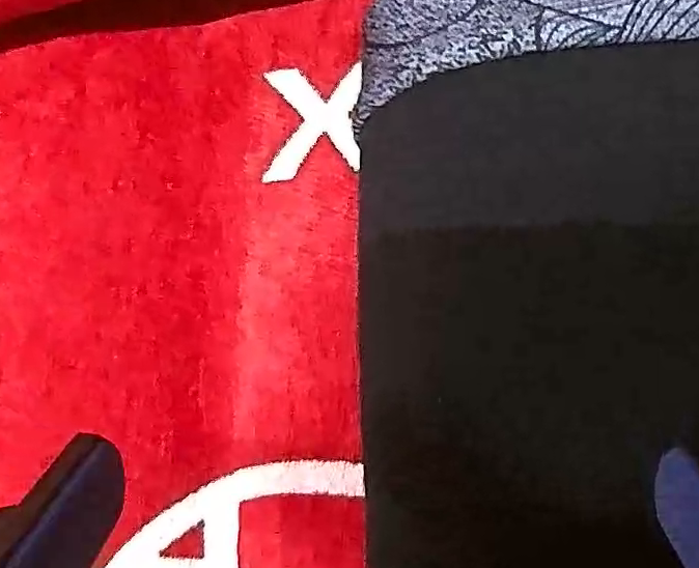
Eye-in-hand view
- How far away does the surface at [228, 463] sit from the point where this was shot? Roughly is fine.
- 24 cm
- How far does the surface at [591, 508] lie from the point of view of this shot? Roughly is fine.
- 14 cm
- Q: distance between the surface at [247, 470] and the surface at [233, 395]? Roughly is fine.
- 3 cm
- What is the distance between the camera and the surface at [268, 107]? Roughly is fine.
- 26 cm
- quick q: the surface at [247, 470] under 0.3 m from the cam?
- Yes
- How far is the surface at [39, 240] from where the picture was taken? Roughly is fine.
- 28 cm
